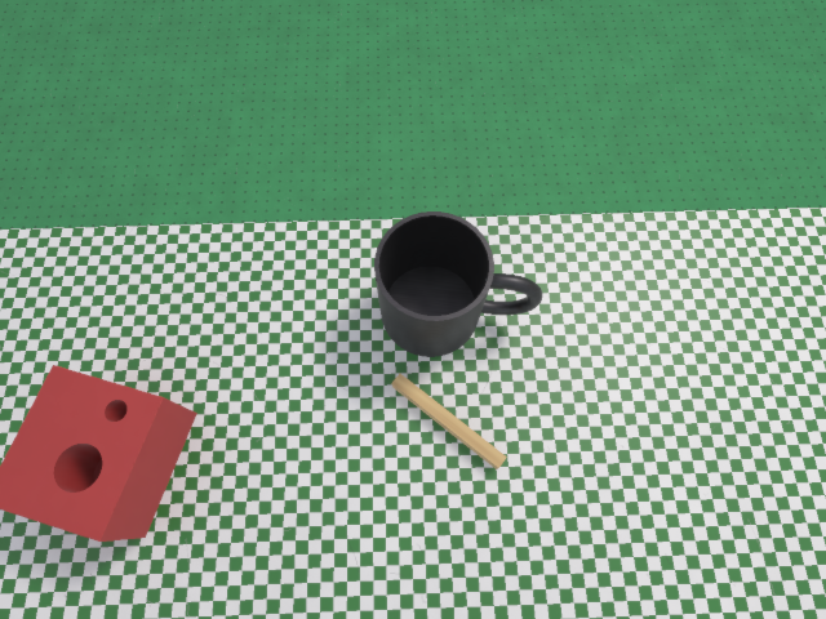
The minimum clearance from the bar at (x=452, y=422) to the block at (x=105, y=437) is 13.7 cm.
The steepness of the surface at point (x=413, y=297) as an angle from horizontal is 0 degrees.
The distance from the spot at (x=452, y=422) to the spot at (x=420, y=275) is 11.4 cm.
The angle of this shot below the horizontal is 70 degrees.
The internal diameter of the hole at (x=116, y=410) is 1.3 cm.
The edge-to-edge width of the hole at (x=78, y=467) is 2.7 cm.
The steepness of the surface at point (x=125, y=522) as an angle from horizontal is 90 degrees.
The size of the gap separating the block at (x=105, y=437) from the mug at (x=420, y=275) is 14.4 cm.
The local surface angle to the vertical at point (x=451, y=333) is 0 degrees.
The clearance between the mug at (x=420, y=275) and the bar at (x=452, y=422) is 1.9 cm.
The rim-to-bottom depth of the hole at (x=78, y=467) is 4.3 cm.
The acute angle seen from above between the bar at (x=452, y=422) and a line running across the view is 39 degrees.
